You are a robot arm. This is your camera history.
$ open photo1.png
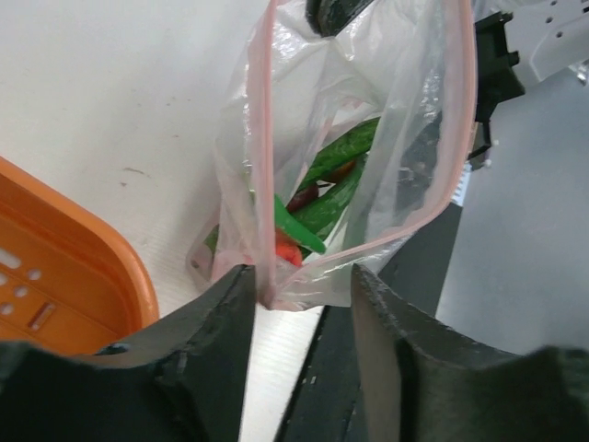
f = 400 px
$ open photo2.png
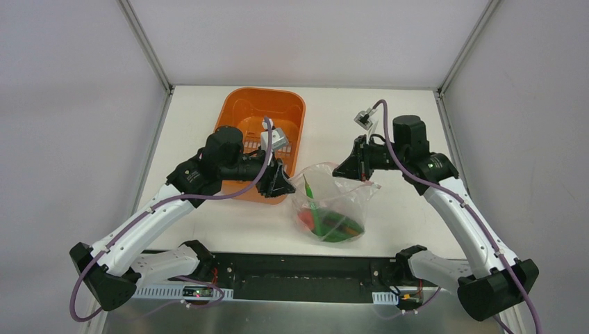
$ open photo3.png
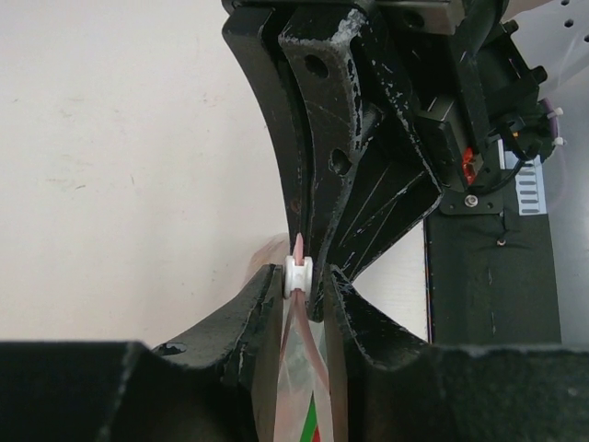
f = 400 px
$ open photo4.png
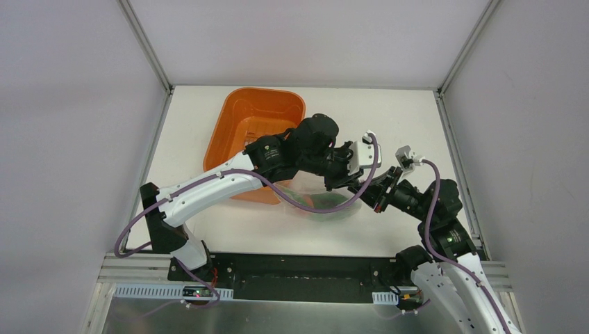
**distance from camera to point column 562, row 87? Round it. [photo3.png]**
roughly 0.46 m

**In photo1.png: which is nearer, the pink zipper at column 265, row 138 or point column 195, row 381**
point column 195, row 381

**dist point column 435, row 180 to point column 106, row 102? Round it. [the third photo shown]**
roughly 0.49 m

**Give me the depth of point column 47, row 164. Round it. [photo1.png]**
roughly 0.38 m

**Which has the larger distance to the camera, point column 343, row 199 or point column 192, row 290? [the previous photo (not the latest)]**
point column 192, row 290

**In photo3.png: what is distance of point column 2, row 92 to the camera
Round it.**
roughly 0.55 m

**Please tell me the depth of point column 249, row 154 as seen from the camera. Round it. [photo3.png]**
roughly 0.49 m

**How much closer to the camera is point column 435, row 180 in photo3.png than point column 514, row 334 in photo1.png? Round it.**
0.34 m

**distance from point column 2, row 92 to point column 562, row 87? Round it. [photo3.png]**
roughly 0.72 m

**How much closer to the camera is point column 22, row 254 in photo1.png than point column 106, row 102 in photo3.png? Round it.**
0.20 m

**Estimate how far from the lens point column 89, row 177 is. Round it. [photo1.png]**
roughly 0.38 m

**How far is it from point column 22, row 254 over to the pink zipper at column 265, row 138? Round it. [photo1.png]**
roughly 0.30 m

